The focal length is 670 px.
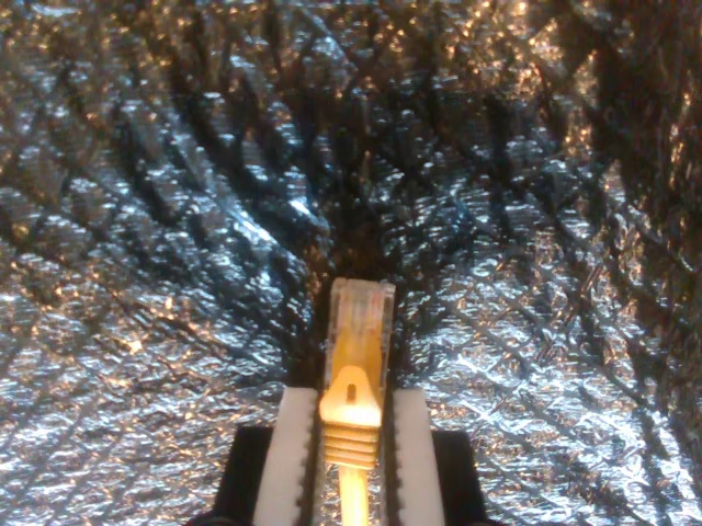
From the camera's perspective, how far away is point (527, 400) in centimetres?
14.8

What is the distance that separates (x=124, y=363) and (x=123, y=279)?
0.76 inches

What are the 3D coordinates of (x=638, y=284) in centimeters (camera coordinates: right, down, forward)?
(5.6, 0.5, 13.4)

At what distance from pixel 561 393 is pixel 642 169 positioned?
5.3 cm

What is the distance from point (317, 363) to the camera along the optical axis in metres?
0.138

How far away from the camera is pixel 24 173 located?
0.111 m

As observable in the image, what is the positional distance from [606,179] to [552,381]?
0.047 meters

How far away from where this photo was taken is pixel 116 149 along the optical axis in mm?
111

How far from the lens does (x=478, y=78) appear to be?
0.363 ft

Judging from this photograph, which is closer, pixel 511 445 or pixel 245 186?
pixel 245 186

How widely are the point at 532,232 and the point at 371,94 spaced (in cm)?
4.2

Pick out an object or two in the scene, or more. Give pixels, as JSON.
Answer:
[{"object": "cable", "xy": [351, 411]}, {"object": "clear plug", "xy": [359, 317]}]

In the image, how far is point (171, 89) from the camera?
10.7cm

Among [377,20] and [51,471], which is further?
[51,471]

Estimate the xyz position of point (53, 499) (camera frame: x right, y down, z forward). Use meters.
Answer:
(-0.067, 0.053, 0.148)

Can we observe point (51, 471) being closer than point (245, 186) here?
No

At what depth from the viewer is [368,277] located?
0.129 m

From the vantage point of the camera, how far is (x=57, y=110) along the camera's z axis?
0.347 ft
